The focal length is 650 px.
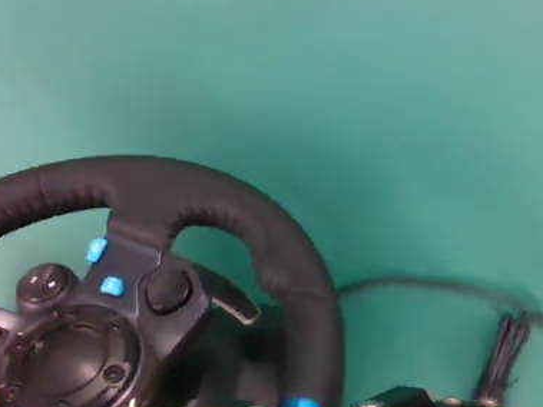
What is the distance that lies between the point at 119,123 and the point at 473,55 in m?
0.251

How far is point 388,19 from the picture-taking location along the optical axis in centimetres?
44.7

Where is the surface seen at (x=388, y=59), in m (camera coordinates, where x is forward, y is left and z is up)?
(0.448, -0.081, 0.100)

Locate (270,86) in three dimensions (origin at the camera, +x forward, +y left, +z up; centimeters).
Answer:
(45.6, 0.1, 8.1)

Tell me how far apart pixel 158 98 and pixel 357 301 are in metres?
0.200

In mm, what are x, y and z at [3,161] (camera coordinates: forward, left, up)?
(476, 189, 29)

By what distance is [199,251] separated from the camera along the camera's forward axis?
465 millimetres

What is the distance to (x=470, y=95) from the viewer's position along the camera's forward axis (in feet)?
1.449

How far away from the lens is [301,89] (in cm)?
45.4

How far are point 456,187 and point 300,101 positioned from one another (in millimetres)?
124

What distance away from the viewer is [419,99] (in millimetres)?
445

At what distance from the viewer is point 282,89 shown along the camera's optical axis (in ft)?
1.495

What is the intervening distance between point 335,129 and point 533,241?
0.158 m

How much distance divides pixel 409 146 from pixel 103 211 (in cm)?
21.9

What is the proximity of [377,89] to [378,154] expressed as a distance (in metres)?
0.044

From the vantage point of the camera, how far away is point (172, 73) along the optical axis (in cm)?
46.4

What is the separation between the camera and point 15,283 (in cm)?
47.7

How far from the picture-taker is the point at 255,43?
45.7 centimetres
